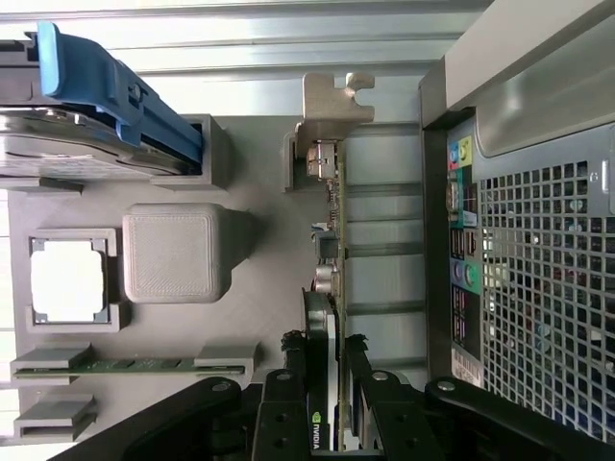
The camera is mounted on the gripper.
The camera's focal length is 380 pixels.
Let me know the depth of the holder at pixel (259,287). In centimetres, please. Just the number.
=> 24.8
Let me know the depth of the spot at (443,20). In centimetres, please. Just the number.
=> 24.6
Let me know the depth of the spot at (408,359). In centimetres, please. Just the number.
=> 25.7
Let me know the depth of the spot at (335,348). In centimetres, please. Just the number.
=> 14.4
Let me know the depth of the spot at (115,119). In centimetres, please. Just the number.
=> 11.3
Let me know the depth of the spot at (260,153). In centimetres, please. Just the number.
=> 24.4
